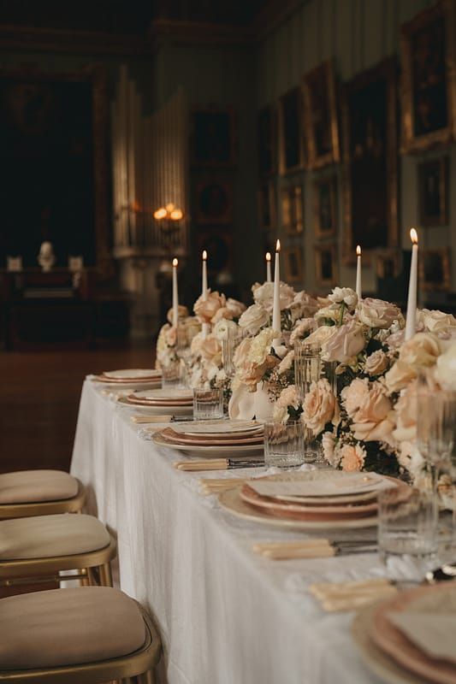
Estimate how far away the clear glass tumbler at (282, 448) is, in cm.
213.7
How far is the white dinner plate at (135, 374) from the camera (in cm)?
402.3
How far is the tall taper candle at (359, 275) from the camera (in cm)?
262.5
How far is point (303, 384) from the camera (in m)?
2.25
